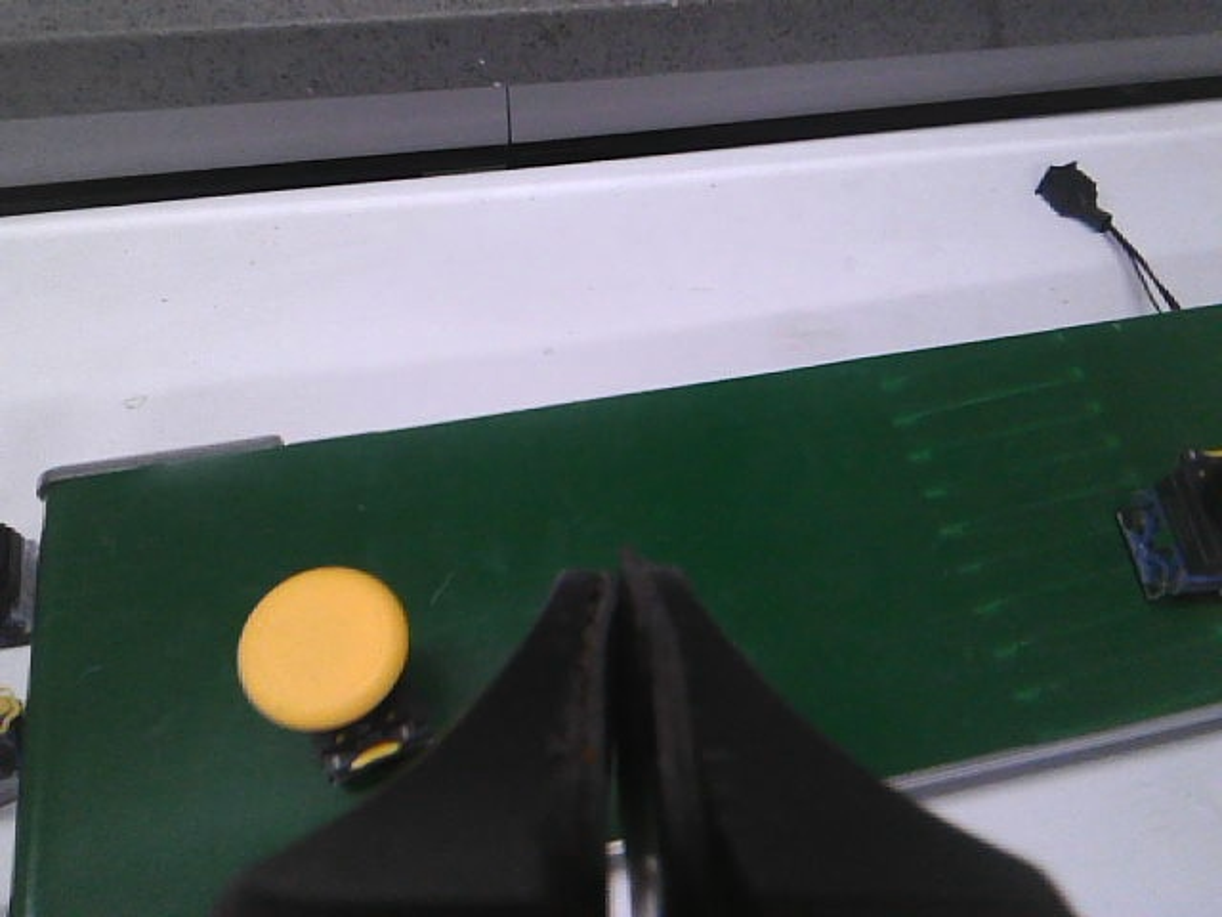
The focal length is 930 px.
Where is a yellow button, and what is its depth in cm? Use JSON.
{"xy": [325, 639], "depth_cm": 22.8}
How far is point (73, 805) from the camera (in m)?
0.265
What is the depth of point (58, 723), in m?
0.276
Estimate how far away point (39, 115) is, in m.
0.412
